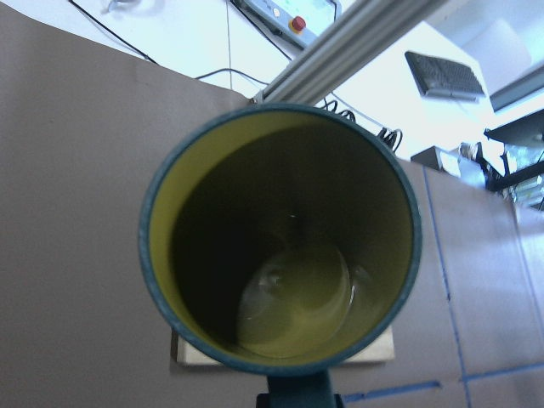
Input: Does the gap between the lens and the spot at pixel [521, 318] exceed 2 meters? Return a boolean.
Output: false
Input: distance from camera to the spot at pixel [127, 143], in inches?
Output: approx. 17.0 inches
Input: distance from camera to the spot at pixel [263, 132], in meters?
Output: approx. 0.128 meters
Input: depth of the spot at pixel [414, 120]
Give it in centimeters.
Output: approx. 109.1 centimeters
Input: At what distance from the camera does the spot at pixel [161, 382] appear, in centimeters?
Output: approx. 37.5 centimeters
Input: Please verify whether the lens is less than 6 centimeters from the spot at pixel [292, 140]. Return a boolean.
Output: false
